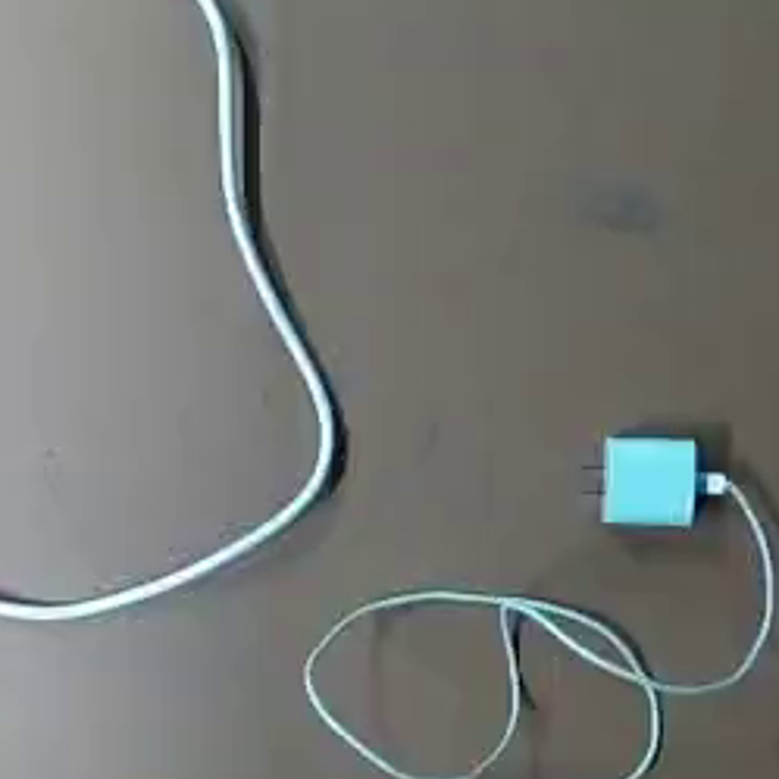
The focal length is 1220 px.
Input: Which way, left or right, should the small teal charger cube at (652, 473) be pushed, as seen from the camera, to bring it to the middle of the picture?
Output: left
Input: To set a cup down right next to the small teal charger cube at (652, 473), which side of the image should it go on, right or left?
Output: right
